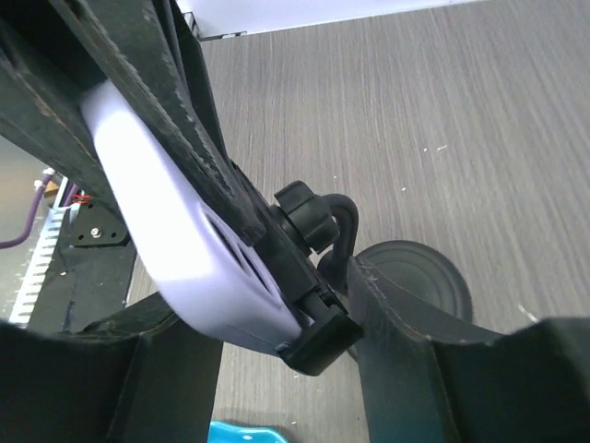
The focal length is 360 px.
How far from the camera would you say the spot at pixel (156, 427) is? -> Approx. 6.9 centimeters.
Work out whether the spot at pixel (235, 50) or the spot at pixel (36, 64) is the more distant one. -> The spot at pixel (235, 50).
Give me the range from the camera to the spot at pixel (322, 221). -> Approx. 12.9 centimeters.
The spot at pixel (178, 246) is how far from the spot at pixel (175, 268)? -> Approx. 0.4 centimeters.
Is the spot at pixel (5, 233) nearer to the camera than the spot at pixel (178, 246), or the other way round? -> The spot at pixel (178, 246).
